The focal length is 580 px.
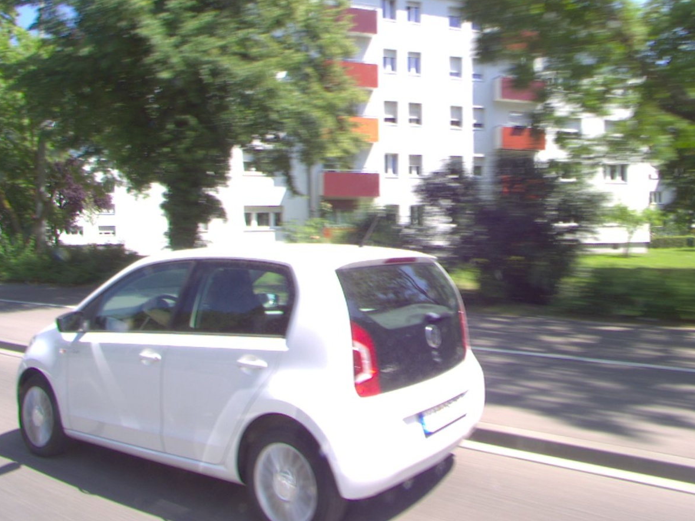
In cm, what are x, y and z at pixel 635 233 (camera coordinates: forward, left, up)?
(3080, -1609, 144)

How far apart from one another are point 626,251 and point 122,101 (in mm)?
26567

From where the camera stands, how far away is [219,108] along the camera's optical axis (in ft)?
49.1

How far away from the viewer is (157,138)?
14680 millimetres

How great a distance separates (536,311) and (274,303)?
737 cm

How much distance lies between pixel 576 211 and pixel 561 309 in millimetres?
1920

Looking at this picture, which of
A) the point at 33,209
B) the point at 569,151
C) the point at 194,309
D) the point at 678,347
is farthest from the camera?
the point at 33,209

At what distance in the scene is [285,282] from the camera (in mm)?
3357

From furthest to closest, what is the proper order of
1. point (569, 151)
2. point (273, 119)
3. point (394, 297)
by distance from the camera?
point (273, 119) > point (569, 151) > point (394, 297)

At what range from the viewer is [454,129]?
31.5 metres

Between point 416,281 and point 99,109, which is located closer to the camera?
point 416,281

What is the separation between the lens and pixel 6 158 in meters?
22.5

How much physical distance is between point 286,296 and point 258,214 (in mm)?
31106

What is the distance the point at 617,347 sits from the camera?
676cm

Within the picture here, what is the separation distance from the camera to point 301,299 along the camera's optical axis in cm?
356

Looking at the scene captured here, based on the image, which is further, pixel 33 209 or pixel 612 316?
pixel 33 209

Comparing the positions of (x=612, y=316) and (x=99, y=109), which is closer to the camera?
(x=612, y=316)

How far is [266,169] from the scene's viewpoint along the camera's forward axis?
52.0ft

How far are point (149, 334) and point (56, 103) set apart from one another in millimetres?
14164

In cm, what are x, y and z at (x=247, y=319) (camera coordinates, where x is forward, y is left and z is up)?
(322, 53, -30)

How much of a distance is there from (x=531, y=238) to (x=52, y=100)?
40.5 ft

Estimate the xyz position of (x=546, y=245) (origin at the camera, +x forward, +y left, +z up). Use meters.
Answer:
(10.74, -3.82, 0.26)

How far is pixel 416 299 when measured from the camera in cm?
270
